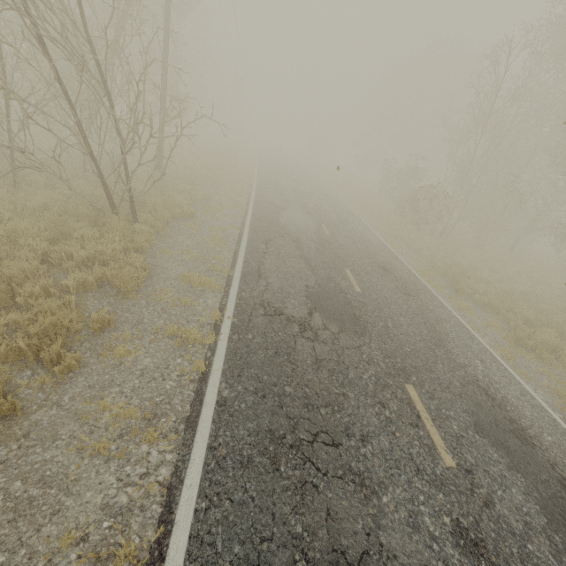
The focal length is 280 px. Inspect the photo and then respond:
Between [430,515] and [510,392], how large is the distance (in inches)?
171

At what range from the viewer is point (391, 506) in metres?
3.47

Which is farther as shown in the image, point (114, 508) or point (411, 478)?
point (411, 478)

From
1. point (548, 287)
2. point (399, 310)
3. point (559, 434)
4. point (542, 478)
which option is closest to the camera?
point (542, 478)

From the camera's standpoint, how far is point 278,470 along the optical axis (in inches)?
139

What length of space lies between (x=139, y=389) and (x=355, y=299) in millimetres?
5765

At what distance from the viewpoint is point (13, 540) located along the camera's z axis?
259cm

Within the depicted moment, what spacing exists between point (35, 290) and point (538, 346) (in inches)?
512

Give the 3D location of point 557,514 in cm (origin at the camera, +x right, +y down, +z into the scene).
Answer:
(388, 327, 400)

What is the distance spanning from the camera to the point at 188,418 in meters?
3.95

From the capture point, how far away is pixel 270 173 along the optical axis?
79.7 feet

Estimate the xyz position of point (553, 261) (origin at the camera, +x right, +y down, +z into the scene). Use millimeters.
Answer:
(22211, -1781, 23266)

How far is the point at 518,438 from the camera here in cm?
511

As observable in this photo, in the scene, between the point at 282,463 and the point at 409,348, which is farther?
the point at 409,348

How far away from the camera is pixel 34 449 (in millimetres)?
3223

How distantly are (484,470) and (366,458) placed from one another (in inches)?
76.9

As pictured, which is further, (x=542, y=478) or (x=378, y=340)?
(x=378, y=340)

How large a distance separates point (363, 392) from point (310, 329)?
1.74 metres

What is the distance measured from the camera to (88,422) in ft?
11.9

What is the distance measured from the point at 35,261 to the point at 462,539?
795 cm

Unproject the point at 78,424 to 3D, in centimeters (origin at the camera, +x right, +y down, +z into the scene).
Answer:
(-259, 178, 357)

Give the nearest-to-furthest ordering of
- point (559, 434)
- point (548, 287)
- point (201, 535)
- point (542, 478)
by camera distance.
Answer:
point (201, 535) < point (542, 478) < point (559, 434) < point (548, 287)
